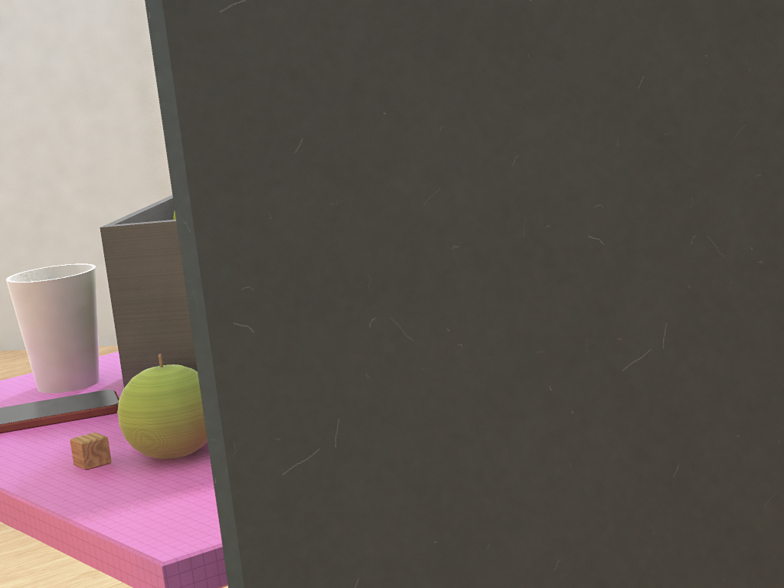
Q: Tell me the distance from the camera to the cube at (90, 451). [feet] Digits only.
A: 4.5
Q: Is the cup at (59, 325) at less than 8 feet from the camera?
A: yes
Q: Going by depth from the camera, is the point at (525, 177) the nearer one relative to the point at (79, 500)?
A: yes
Q: depth from camera for the point at (458, 539)
[feet] Digits only.
A: 3.6
